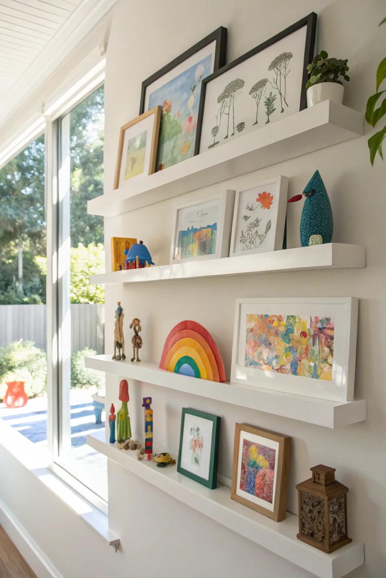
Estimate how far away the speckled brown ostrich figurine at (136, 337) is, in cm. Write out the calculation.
Endpoints: (135, 317), (137, 362)
Physical size ~ 16.1 cm
Apparent size = sqrt((137 - 135)**2 + (362 - 317)**2) = 45 px
Focal length ~ 480 px
Distance = focal length * physical size / apparent size = 480 * 16.1 / 45 = 171.7 cm
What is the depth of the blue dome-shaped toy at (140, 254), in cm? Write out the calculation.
Endpoints: (124, 253), (150, 253)
Physical size ~ 8.9 cm
Apparent size = 150 - 124 = 26 px
Distance = focal length * physical size / apparent size = 480 * 8.9 / 26 = 164.3 cm
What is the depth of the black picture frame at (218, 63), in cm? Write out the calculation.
Endpoints: (139, 103), (227, 42)
Physical size ~ 31.9 cm
Apparent size = sqrt((227 - 139)**2 + (103 - 42)**2) = 107 px
Distance = focal length * physical size / apparent size = 480 * 31.9 / 107 = 143.1 cm
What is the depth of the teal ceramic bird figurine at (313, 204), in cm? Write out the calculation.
Endpoints: (311, 177), (330, 242)
Physical size ~ 14.8 cm
Apparent size = sqrt((330 - 311)**2 + (242 - 177)**2) = 68 px
Distance = focal length * physical size / apparent size = 480 * 14.8 / 68 = 104.5 cm
